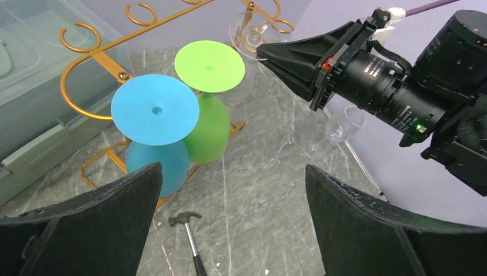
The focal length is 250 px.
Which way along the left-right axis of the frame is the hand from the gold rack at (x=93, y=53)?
Right.

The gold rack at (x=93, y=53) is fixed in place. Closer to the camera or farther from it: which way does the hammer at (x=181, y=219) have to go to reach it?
Closer.

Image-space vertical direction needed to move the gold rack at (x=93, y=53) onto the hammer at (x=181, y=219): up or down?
Down.

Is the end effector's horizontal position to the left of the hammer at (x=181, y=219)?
No.

